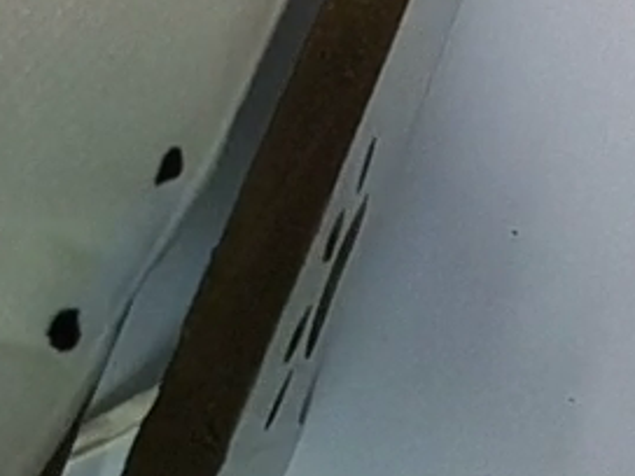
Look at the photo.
Query: Quick sanity check: the point at (103, 180) more than 200 millimetres out from the camera?
Result: No.
Query: depth check: the point at (528, 267) beyond the point at (173, 425)?
Result: Yes.
Query: Between the point at (538, 220) and the point at (601, 36), how far is it? A rough figure will do. Say it as you would aloud.
Result: Seventy-nine millimetres.
